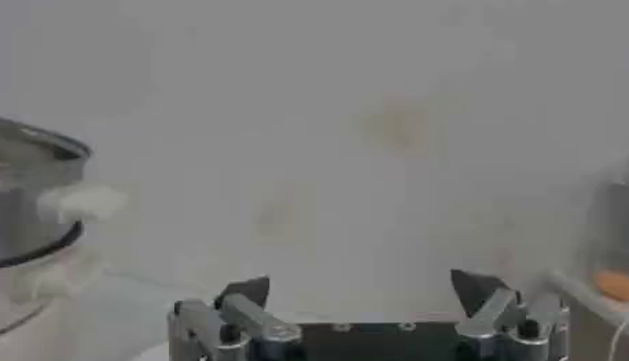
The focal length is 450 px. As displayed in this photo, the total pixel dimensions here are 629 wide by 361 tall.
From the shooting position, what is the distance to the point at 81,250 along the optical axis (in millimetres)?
411

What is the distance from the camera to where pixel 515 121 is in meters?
0.68

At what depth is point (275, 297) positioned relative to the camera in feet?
2.33

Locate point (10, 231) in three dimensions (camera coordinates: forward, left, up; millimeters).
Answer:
(328, 215, -36)

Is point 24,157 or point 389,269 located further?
point 389,269

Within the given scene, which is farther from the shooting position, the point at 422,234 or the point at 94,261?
the point at 422,234

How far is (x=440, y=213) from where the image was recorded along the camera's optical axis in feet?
2.30

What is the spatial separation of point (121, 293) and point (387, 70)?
0.50m

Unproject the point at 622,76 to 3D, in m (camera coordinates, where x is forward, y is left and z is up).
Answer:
(0.671, -0.488, 0.165)

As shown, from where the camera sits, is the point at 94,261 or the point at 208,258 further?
the point at 208,258

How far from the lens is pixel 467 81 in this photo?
0.68 metres

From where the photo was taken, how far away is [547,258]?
707 millimetres

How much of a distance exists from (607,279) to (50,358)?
0.71 meters

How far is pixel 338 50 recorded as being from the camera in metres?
0.67

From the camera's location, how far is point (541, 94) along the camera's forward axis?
0.68m

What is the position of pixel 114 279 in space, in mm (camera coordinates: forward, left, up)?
(688, 298, -148)

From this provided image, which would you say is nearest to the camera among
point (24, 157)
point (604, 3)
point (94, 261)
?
point (94, 261)

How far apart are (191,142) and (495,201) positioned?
0.48 m

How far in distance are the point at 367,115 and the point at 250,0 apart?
0.798ft

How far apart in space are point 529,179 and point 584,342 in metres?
0.26

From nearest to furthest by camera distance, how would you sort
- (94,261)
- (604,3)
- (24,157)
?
(94,261)
(24,157)
(604,3)

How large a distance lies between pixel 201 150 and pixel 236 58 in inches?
5.83

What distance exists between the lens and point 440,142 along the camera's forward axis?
2.257 ft
